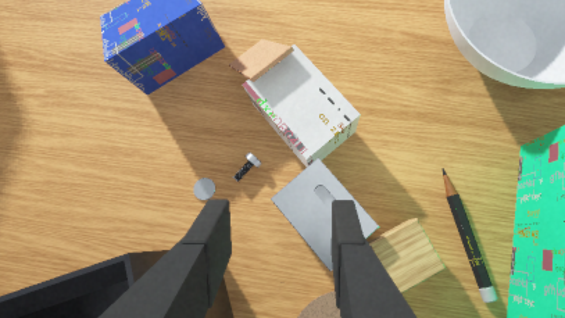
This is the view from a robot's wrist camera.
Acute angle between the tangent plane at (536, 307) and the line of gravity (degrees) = 0
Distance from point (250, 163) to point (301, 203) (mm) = 70
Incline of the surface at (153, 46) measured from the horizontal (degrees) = 90
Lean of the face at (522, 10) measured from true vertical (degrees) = 42
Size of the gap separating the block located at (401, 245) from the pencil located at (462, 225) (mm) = 26
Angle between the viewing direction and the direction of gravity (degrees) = 13
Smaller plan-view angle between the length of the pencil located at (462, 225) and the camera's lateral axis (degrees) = 76
